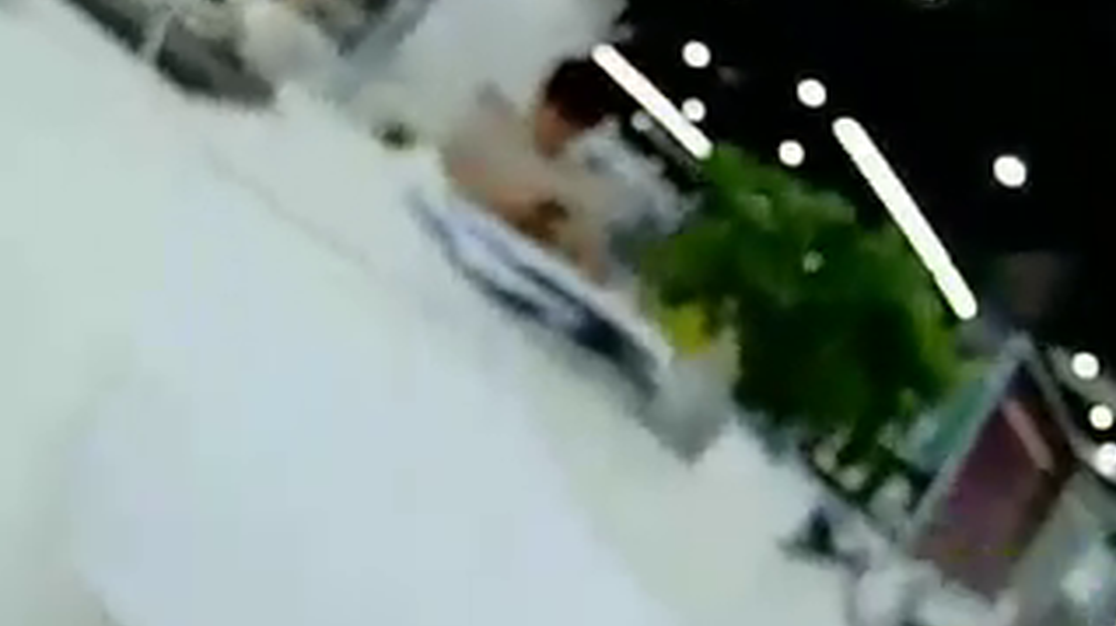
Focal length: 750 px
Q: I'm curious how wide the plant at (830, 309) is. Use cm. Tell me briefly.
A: Close to 18.4 cm.
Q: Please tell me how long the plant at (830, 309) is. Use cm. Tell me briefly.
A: It's about 27.5 cm long.
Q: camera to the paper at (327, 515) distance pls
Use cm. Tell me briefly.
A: It's about 19.8 cm away.
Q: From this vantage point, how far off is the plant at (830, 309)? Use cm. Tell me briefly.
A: The depth is 59.0 cm.
